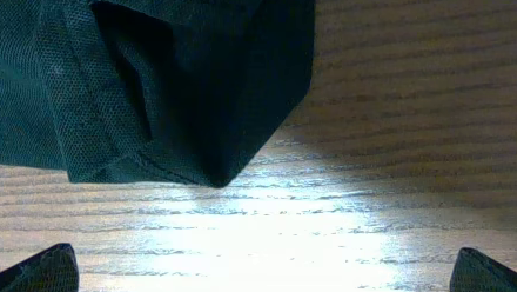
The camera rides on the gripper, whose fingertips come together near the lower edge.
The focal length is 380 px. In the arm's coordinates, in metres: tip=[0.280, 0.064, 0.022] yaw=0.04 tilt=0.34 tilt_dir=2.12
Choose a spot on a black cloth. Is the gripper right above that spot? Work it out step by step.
Black cloth: at (103, 46)
Where the gripper would land: (281, 227)
Error right in the picture ≈ -0.048 m
Error up in the picture ≈ 0.058 m
Picture right, in the arm's axes = (cos(yaw), sin(yaw)) = (cos(0.04), sin(0.04)) = (0.999, 0.040)
Picture up, in the arm's axes = (-sin(yaw), cos(yaw)) = (-0.040, 0.999)
Move = error right × picture right + error up × picture up = -0.048 × (0.999, 0.040) + 0.058 × (-0.040, 0.999) = (-0.050, 0.056) m
Goal = tip + move = (0.280, 0.064) + (-0.050, 0.056) = (0.230, 0.120) m
Distance to move = √((-0.050)² + 0.056²) = 0.075 m
Lined up (within 0.02 m)? 0.075 ≥ 0.02, so no
